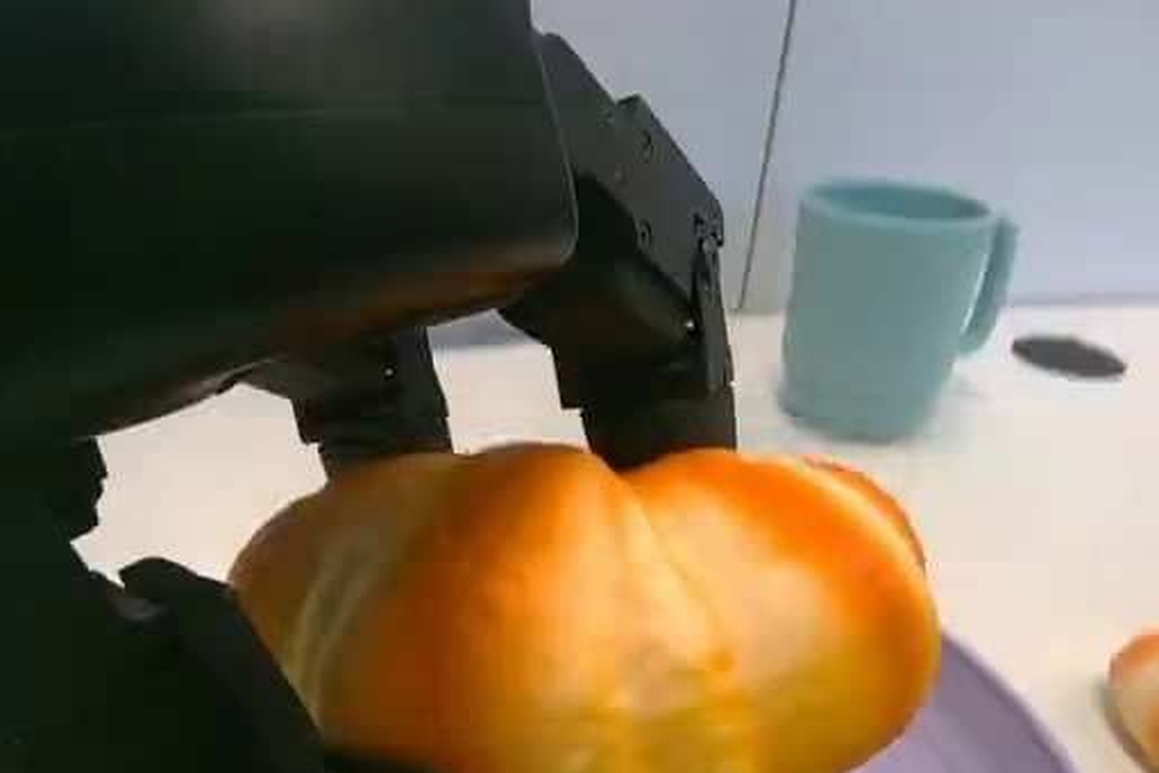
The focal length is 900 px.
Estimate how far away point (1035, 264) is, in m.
0.57
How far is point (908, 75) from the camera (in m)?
0.47
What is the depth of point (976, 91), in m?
0.49
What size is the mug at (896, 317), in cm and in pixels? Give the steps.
Physical size: about 11.9 cm
Endpoints: (881, 438), (913, 184)
Size in the image = sqrt((913 - 881)^2 + (438 - 184)^2) = 256 px
